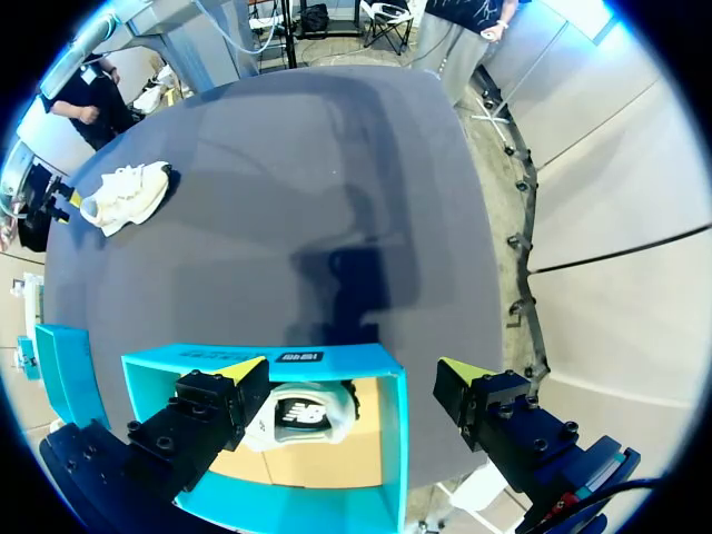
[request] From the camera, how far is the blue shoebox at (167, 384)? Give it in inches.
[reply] 10.7 in
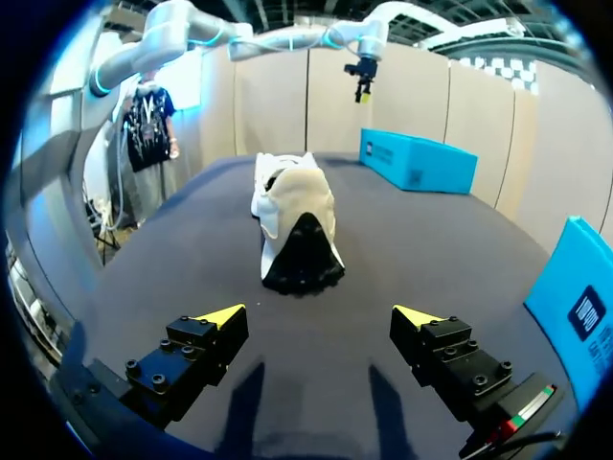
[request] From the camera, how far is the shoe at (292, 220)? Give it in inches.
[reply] 6.7 in
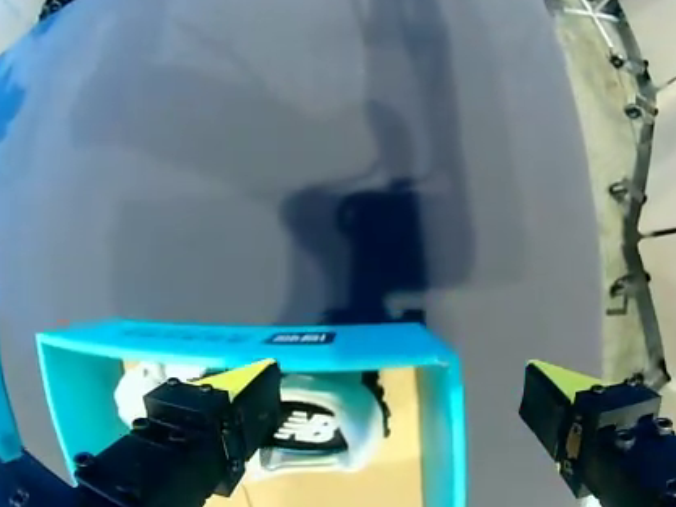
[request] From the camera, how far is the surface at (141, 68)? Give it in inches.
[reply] 15.3 in
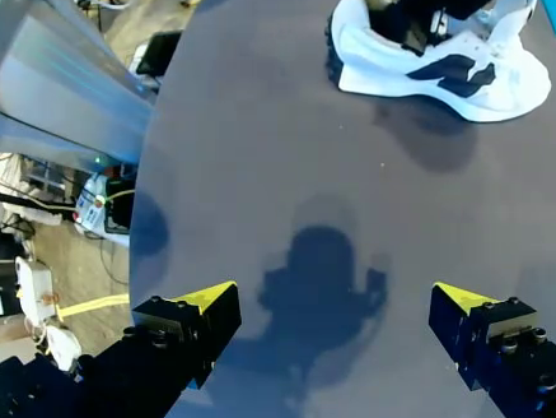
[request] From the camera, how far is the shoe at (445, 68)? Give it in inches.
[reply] 7.4 in
